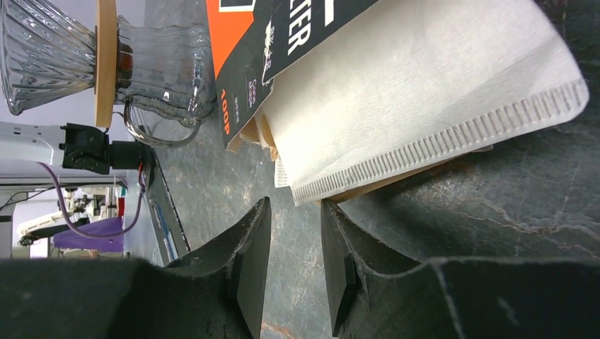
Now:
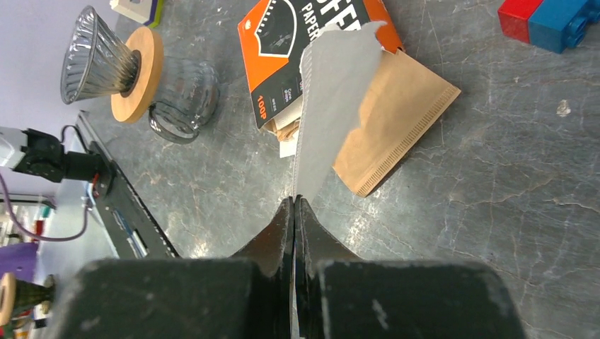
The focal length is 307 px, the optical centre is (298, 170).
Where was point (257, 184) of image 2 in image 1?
hidden
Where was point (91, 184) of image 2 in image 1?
[138, 172]
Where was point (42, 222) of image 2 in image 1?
[123, 199]
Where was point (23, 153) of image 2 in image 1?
[63, 151]
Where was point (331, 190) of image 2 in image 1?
hidden
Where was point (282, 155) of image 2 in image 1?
[280, 182]
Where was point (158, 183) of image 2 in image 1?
[181, 183]
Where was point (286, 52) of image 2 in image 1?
[249, 3]
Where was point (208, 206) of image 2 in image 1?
[218, 225]
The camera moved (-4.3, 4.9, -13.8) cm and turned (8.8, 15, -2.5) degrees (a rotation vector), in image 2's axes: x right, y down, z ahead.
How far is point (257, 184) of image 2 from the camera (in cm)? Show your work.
Match in image 1: hidden, so can't triangulate
Estimated depth ≈ 35.5 cm
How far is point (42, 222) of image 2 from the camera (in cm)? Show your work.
Match in image 1: (123, 199)
Lens distortion: small
Corrected for the turn = (123, 199) rotated by (-8.8, -15, 2.5) degrees = (-16, 248)
Shift in x = -16 - 42 = -58 px
Pixels from centre = -16 - 298 = -314 px
Depth = (focal length * move right - pixels from centre * move ahead) / shift = (307 * (-4.3) - (-314) * (-13.8)) / (-58) = (-1320.1 - 4333.2) / (-58) = -5653.3 / (-58) = 97.5 cm
